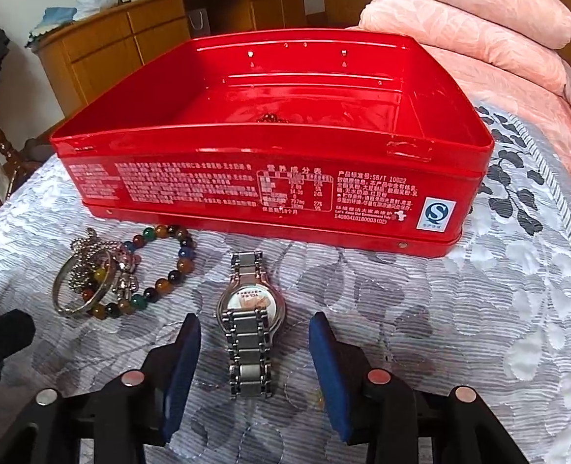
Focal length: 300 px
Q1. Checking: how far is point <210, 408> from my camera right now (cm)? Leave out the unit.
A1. 10.5

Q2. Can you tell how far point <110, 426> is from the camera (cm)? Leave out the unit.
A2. 5.0

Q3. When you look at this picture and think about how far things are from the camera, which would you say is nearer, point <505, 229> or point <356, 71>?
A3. point <505, 229>

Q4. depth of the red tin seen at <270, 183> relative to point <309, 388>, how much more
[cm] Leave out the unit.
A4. 2.5

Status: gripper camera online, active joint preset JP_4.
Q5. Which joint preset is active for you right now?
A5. JP_4

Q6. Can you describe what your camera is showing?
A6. A silver watch lies between black gripper fingers on a grey patterned, quilted fabric, with a beaded bracelet and other jewellery to the left and an open red container behind.

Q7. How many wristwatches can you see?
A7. One

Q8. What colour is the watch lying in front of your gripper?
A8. Silver

